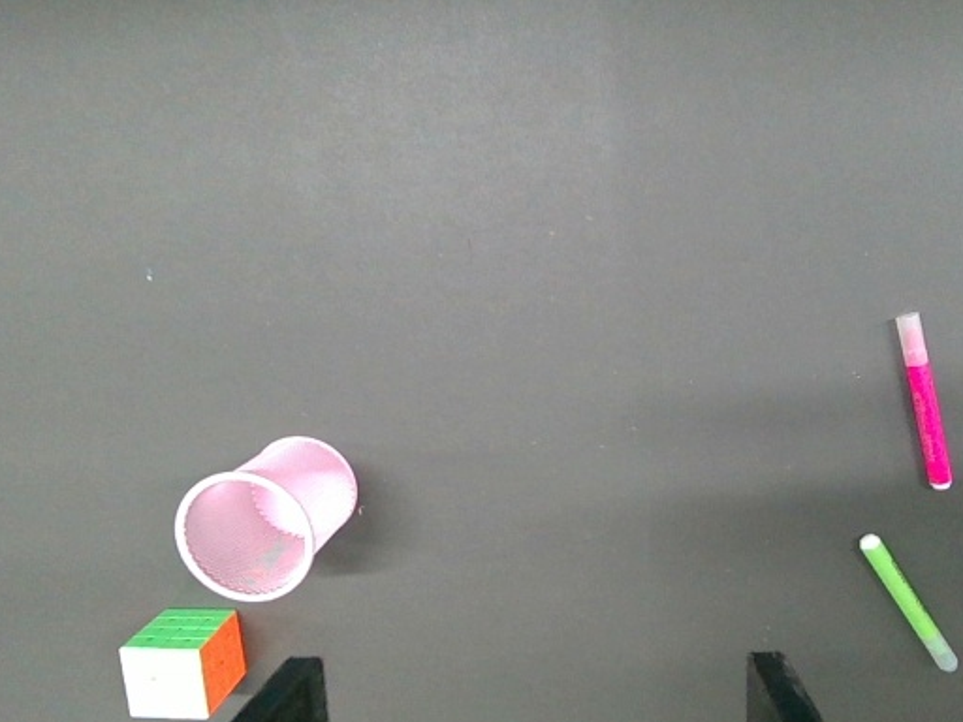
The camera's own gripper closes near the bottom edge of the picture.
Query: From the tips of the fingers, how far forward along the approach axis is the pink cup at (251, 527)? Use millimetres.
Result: In the pointing direction, the distance still to close between the jaws and the pink cup at (251, 527) is 368 mm.
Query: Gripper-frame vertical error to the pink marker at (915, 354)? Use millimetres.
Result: The up/down offset of the pink marker at (915, 354) from the tool axis, in the tool frame, is 83 mm up.
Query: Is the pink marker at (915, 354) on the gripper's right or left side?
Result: To center on the pink marker at (915, 354), the arm must translate right.
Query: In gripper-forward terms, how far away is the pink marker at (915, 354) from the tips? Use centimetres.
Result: The gripper's remaining advance to be level with the pink marker at (915, 354) is 35.0 cm.
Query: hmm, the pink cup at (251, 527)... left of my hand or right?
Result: Relative to my fingers, the pink cup at (251, 527) is on my left.
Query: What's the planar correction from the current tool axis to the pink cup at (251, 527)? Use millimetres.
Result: The alignment correction needed for the pink cup at (251, 527) in the gripper's frame is 237 mm left and 44 mm down.
